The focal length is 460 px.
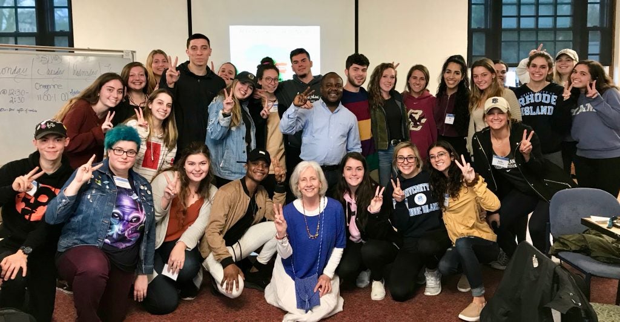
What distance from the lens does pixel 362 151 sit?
12.1 ft

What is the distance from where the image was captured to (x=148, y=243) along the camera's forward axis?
2758 mm

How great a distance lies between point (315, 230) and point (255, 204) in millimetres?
528

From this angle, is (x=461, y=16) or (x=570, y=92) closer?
(x=570, y=92)

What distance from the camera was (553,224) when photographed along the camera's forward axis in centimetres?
283

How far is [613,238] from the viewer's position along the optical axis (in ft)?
8.18

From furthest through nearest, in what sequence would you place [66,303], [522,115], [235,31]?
[235,31]
[522,115]
[66,303]

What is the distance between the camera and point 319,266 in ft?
9.58

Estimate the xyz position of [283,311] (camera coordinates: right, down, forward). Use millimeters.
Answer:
(-166, 947, 2906)

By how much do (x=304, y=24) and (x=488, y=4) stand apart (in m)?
2.84

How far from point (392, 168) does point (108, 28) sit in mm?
4434

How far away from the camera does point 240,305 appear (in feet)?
9.84

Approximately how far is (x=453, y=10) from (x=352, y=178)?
430cm

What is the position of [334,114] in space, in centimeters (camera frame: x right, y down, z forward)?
(18, -34, 343)

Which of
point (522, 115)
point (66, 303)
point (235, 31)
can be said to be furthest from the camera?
point (235, 31)

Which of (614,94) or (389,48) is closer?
(614,94)

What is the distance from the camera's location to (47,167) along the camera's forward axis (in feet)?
8.57

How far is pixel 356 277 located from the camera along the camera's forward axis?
327cm

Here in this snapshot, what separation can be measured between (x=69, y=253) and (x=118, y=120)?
1.17 meters

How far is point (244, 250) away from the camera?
315 cm

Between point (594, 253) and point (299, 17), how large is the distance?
184 inches

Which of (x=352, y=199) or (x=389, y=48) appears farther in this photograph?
(x=389, y=48)

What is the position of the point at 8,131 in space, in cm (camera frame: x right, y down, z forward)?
(-319, -32, 489)
